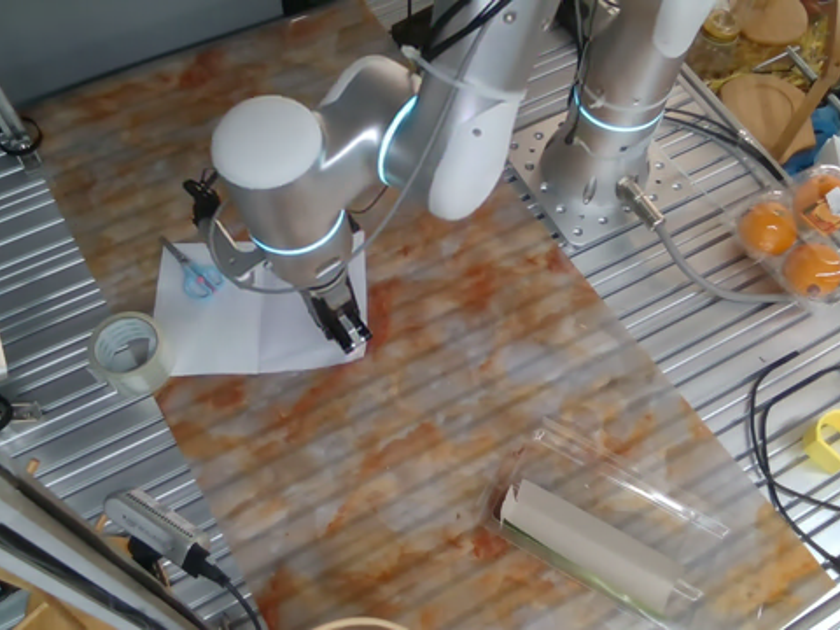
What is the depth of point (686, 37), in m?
0.95
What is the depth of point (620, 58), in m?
0.99
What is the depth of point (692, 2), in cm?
88.2
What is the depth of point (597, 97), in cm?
105.3
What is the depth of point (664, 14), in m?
0.90
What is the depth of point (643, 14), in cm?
91.9
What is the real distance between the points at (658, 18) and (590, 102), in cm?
17.8
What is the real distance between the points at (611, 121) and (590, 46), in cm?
10.3
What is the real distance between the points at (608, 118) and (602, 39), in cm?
11.0
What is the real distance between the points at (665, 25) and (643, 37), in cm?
3.9
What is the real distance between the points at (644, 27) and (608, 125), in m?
0.17
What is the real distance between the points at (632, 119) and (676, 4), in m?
0.20
